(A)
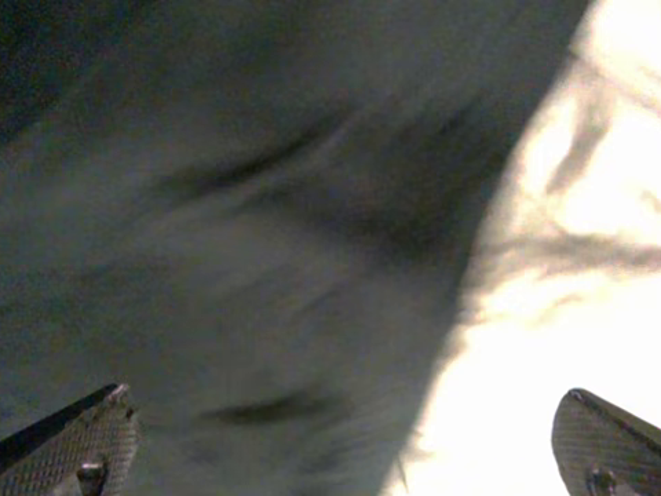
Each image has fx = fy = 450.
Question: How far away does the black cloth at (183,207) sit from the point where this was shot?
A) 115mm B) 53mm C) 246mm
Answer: C

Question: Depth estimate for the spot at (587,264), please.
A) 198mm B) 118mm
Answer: A

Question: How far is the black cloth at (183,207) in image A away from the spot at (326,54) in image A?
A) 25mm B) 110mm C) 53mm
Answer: B

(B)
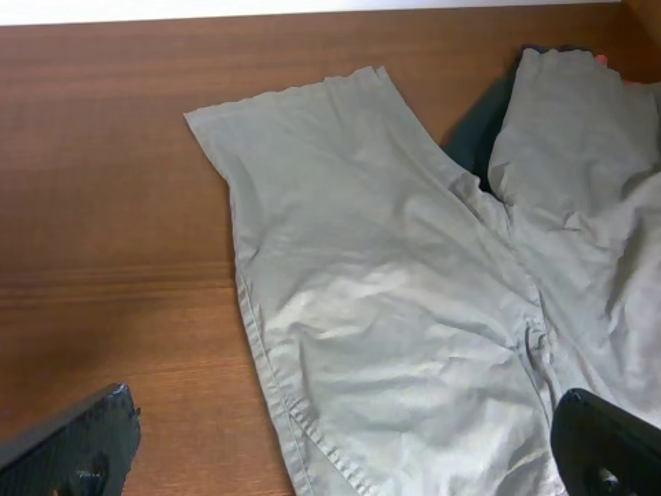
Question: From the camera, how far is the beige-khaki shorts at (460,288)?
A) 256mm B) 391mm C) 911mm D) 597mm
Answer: B

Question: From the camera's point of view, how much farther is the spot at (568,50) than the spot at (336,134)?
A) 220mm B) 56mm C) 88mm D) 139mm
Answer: C

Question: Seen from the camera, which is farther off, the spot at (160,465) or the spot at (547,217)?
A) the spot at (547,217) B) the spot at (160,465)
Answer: A

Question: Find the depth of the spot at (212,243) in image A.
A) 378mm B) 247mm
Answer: B

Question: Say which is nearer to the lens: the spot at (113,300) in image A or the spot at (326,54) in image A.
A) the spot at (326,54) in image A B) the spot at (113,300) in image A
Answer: A

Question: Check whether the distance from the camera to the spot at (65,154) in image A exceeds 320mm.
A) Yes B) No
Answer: B

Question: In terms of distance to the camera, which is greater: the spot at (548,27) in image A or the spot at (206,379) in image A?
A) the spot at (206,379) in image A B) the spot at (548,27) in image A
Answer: A

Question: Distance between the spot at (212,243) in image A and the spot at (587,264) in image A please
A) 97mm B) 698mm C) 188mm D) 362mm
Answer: C

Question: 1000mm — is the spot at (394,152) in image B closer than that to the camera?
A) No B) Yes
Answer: B

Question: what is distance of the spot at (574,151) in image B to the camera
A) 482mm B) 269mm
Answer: A

